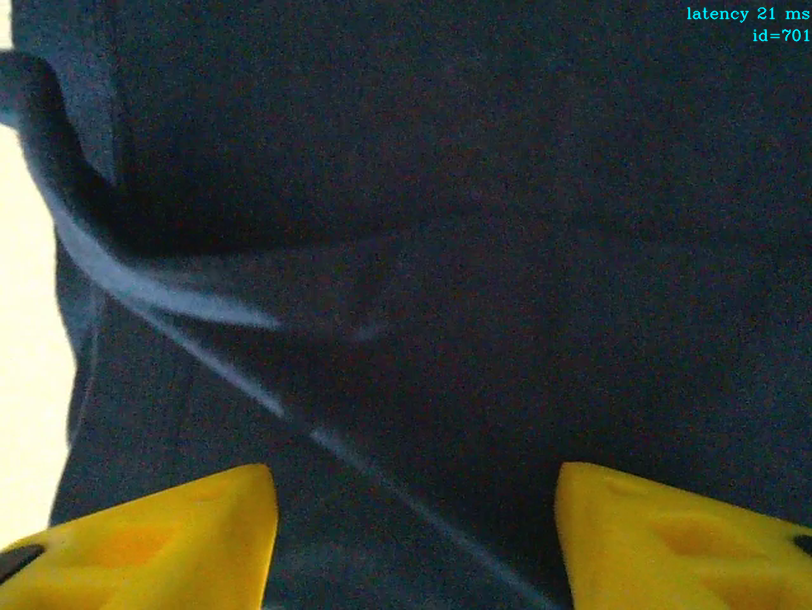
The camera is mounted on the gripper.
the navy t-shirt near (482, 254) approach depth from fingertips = 0.011 m
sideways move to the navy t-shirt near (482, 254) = right by 0.011 m
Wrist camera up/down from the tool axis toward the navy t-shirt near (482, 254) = up
